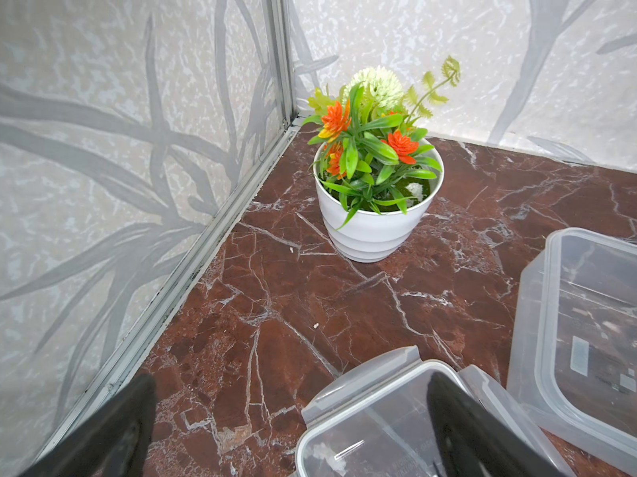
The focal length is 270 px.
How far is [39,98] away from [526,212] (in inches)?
21.89

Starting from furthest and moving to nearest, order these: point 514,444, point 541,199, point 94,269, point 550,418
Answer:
1. point 541,199
2. point 94,269
3. point 550,418
4. point 514,444

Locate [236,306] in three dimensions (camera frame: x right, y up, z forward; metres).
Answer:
(-0.102, -0.079, 0.322)

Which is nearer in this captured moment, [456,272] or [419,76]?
[456,272]

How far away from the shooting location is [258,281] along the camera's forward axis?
0.341m

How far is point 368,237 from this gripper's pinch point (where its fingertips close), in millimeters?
203

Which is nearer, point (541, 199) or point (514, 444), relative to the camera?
point (514, 444)

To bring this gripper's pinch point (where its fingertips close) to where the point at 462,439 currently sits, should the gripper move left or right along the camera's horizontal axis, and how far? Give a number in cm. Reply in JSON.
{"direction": "right", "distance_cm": 5.0}

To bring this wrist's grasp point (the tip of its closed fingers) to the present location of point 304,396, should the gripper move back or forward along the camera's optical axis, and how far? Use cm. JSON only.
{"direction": "forward", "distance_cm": 17.6}

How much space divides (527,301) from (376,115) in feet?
0.777

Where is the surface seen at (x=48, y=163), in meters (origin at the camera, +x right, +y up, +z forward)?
(-0.249, 0.065, 0.223)

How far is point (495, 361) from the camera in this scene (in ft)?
0.950

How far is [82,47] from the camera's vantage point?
22.4 centimetres

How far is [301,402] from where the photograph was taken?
0.880 ft

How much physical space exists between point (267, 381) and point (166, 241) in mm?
241

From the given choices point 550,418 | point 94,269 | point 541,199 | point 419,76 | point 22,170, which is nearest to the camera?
point 22,170

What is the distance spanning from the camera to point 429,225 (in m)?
0.383

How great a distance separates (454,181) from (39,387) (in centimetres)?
58.4

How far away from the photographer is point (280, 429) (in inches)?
10.05

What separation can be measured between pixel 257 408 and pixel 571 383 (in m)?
0.303

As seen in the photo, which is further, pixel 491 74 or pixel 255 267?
pixel 491 74

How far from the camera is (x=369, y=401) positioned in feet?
0.864

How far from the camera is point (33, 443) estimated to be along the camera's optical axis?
0.273 metres

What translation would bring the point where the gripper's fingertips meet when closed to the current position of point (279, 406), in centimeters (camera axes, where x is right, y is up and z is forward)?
(-3.1, -10.8, 17.1)

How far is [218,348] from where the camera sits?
0.296 meters

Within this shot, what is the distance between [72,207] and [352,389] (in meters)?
0.327

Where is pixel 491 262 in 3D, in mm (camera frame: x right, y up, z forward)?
(210, -28, 350)
